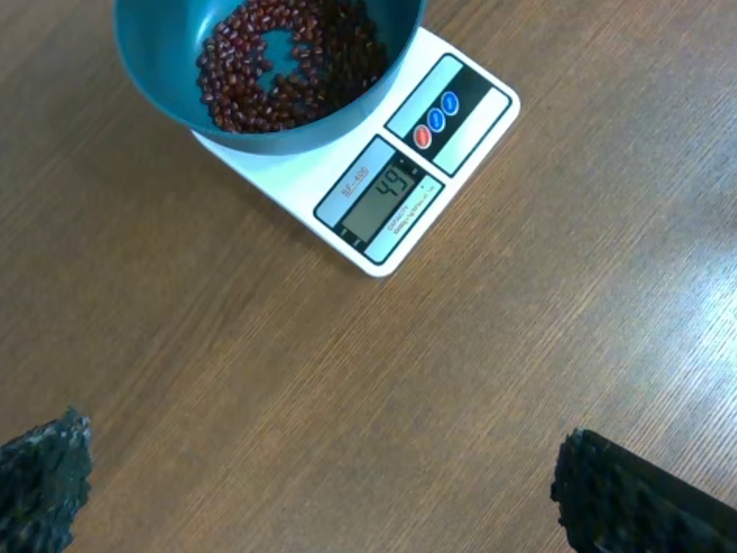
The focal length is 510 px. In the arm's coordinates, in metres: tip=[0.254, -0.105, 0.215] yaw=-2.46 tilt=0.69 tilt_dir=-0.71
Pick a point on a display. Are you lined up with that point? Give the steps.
Display: pixel (394, 184)
Where the gripper would land if lowered vertically: (382, 409)
Error right in the picture ≈ 0.010 m
Error up in the picture ≈ 0.138 m
Picture right, in the arm's axes = (cos(yaw), sin(yaw)) = (cos(-2.46), sin(-2.46)) = (-0.777, -0.630)
Picture up, in the arm's axes = (-sin(yaw), cos(yaw)) = (0.630, -0.777)
Move = error right · picture right + error up · picture up = 0.010 · (-0.777, -0.630) + 0.138 · (0.630, -0.777) = (0.079, -0.114) m
New position = tip + move = (0.254, -0.105) + (0.079, -0.114) = (0.333, -0.219) m
Length of the move = √(0.079² + (-0.114)²) = 0.139 m
Lined up (within 0.02 m)? 0.139 ≥ 0.02, so no
